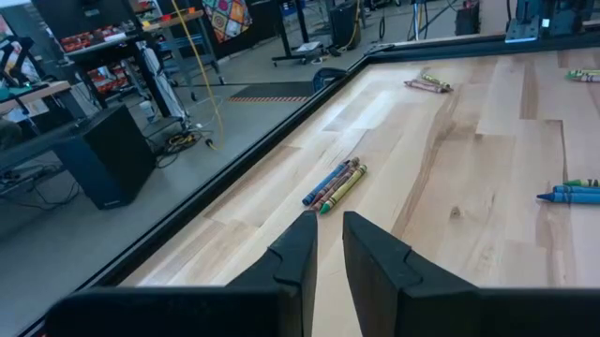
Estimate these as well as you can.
If the image were rotated by 180 degrees, would the blue crayon at column 309, row 197 lie to the right or left of the green crayon at column 569, row 183?
=> Right.
Viewed from the camera, which direction does the blue crayon at column 309, row 197 move if it trades places with the green crayon at column 569, row 183: left or right?
=> Right.
